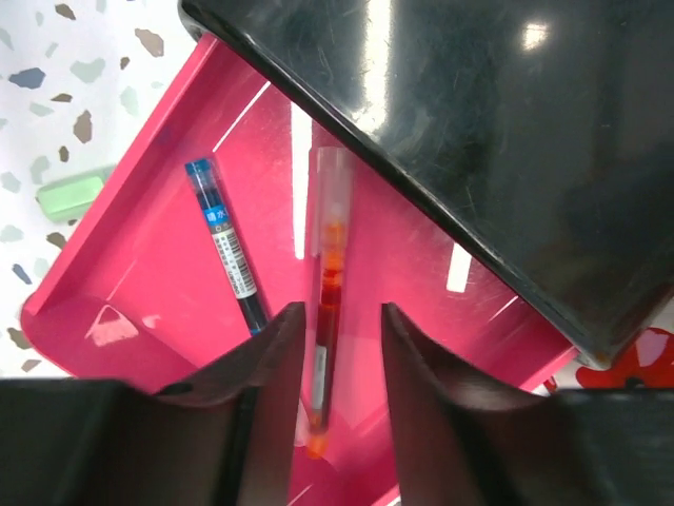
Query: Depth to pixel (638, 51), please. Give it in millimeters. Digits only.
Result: 119
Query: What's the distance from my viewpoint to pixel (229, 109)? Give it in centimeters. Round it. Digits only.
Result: 16
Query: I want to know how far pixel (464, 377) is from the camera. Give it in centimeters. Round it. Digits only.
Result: 8
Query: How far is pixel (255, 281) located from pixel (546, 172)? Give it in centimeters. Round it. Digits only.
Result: 12
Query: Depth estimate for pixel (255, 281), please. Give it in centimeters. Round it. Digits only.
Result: 18
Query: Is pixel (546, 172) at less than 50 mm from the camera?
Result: No.
